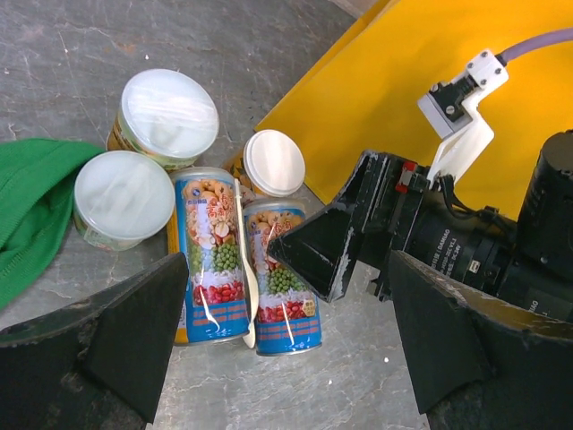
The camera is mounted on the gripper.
Q1. If the image were rotated a full 360 degrees, which side would the pale lid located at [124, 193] be on, right or left?
A1. left

Q2. Should a stitched panorama frame go on the right or left edge to reveal more space on the side of the gripper opposite the pale lid?
A2. right

